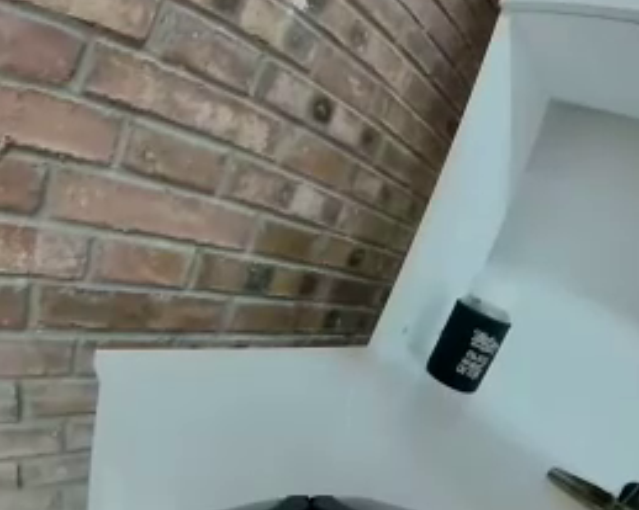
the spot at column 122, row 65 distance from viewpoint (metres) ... 0.301
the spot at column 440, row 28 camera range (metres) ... 0.562
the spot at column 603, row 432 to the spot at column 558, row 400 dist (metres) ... 0.096
